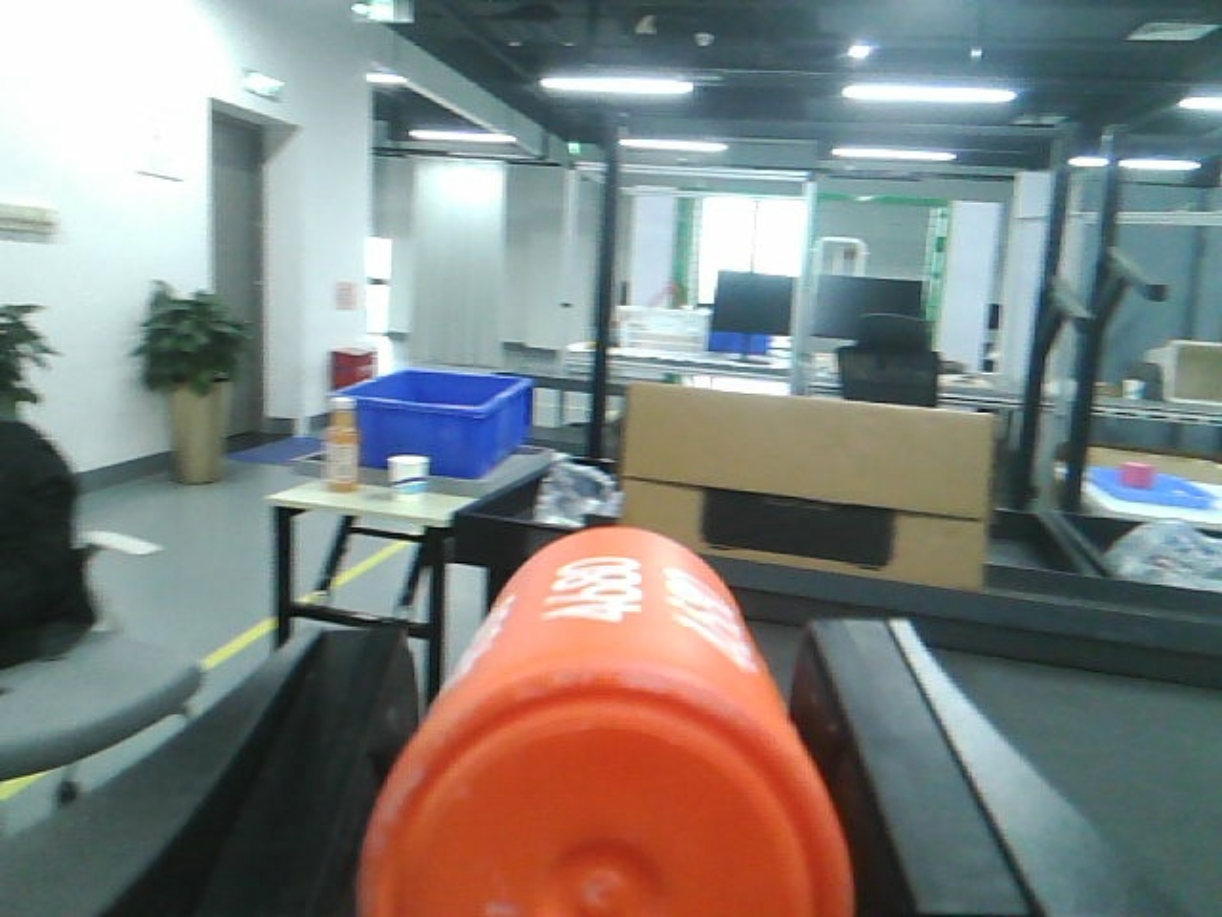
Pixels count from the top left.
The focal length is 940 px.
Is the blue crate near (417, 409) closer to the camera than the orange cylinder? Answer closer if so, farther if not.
farther
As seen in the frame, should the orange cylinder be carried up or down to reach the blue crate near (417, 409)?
up
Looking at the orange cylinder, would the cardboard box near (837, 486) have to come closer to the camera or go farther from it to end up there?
closer
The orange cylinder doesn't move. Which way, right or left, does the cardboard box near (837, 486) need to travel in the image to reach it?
left
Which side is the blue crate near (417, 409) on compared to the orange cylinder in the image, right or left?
left
